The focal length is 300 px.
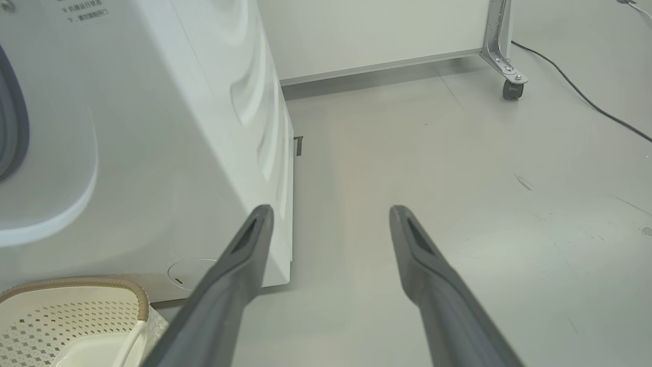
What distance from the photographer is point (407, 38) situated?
788 millimetres

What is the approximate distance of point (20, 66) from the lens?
217 mm

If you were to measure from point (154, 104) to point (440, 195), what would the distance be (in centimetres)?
48.5

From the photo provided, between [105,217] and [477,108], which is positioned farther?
[477,108]

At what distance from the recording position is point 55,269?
35.4cm

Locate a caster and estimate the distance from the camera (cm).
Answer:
(513, 86), 72.1 cm

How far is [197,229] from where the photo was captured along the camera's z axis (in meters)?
0.334

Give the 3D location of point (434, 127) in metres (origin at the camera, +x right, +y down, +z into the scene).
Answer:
(0.253, -0.131, 0.715)

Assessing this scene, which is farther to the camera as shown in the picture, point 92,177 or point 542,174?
point 542,174

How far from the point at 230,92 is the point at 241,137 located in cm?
4.8

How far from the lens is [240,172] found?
303mm

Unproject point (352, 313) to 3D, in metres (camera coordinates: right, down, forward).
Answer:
(0.037, 0.190, 0.418)

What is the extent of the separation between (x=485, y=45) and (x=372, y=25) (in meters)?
0.312

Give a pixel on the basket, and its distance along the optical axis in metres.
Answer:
(72,282), 0.357 metres

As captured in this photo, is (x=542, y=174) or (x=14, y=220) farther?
(x=542, y=174)

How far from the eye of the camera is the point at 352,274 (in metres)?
0.465

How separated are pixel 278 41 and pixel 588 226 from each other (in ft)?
2.452

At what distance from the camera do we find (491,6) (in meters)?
0.759

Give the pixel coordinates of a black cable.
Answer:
(616, 120)

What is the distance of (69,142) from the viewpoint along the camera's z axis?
10.36 inches
